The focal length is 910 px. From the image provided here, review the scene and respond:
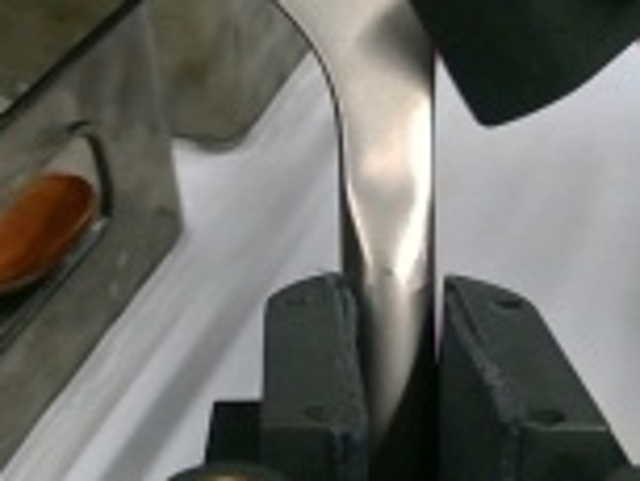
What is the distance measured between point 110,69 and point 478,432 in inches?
5.78

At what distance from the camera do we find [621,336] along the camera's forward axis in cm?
23.0

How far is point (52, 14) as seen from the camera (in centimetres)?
23.0

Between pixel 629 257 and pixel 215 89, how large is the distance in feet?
0.418

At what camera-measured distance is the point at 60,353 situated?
0.702 ft

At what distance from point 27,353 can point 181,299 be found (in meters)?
0.051

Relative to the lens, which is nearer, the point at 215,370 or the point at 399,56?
the point at 399,56

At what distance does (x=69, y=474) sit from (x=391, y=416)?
0.435ft

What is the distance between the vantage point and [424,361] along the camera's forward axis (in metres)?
0.096

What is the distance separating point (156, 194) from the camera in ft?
0.778

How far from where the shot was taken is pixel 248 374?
0.223 m

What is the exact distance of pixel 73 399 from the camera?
218 mm

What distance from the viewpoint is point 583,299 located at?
0.785 ft

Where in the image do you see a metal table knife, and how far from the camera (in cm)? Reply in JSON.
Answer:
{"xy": [386, 110], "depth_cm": 9.9}

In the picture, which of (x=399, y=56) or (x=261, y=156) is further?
(x=261, y=156)

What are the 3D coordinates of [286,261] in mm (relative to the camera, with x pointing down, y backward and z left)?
(6, -250, 9)

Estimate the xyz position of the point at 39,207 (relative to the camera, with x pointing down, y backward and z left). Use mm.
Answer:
(-9, -240, 74)

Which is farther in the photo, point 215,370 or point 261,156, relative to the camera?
point 261,156
